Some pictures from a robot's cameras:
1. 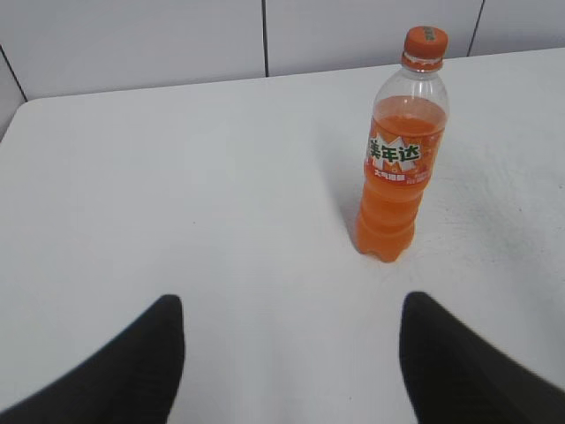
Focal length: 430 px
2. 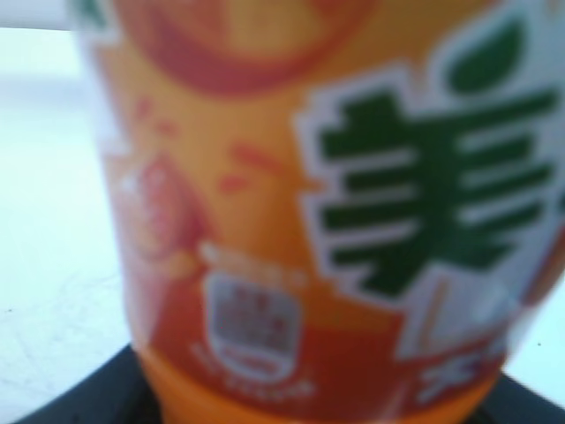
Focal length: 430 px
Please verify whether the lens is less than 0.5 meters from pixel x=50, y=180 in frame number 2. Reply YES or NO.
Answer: YES
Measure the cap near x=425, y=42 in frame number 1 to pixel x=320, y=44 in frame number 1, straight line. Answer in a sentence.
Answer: As the crow flies, the cap near x=425, y=42 in frame number 1 to pixel x=320, y=44 in frame number 1 is 0.467 meters.
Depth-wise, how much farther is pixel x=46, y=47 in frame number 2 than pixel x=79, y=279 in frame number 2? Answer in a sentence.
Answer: The additional distance from the camera to pixel x=46, y=47 in frame number 2, beyond pixel x=79, y=279 in frame number 2, is 0.266 meters.
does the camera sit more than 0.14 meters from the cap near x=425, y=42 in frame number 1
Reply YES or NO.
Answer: YES
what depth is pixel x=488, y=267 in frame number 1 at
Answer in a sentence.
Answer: Pixel x=488, y=267 in frame number 1 lies at roughly 0.450 meters from the camera.
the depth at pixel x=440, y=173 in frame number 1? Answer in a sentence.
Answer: Pixel x=440, y=173 in frame number 1 has a depth from the camera of 0.557 meters.
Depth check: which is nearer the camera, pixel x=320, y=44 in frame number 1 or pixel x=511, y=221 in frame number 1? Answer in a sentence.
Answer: Between pixel x=320, y=44 in frame number 1 and pixel x=511, y=221 in frame number 1, the lens is nearest to pixel x=511, y=221 in frame number 1.
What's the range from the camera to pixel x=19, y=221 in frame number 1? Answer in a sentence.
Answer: Looking through the camera, pixel x=19, y=221 in frame number 1 is about 0.506 meters away.
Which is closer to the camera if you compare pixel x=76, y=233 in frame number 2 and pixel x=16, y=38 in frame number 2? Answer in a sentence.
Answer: When pixel x=76, y=233 in frame number 2 and pixel x=16, y=38 in frame number 2 are compared by distance to the camera, the closer is pixel x=76, y=233 in frame number 2.
